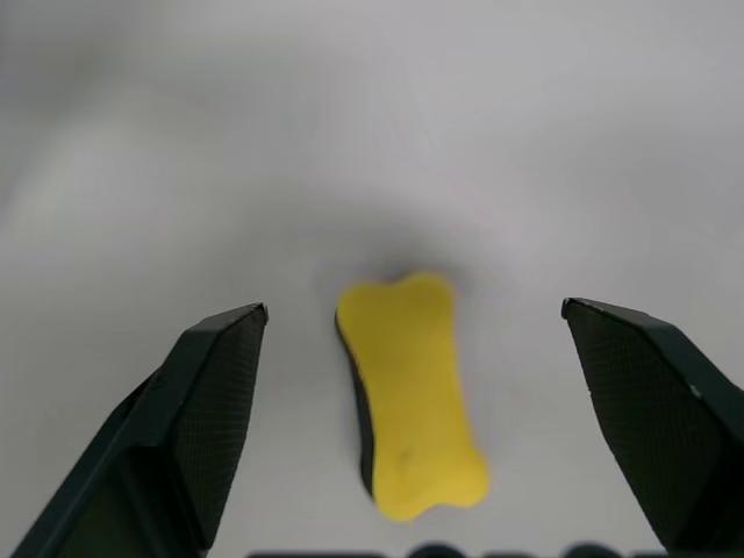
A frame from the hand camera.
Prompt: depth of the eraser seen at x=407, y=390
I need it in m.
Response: It's about 0.143 meters away.

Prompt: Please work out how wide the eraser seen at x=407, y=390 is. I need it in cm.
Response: It measures about 3.4 centimeters.

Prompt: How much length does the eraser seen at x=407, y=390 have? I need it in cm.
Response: My estimate is 7.1 centimeters.

